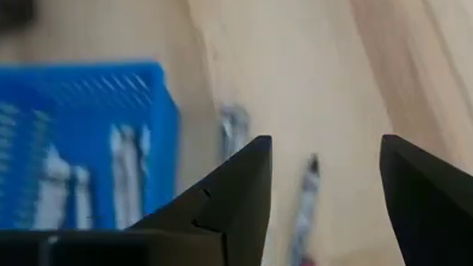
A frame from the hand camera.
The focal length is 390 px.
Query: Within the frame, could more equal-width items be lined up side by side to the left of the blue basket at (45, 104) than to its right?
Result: No
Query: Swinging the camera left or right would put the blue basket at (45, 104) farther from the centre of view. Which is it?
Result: Right
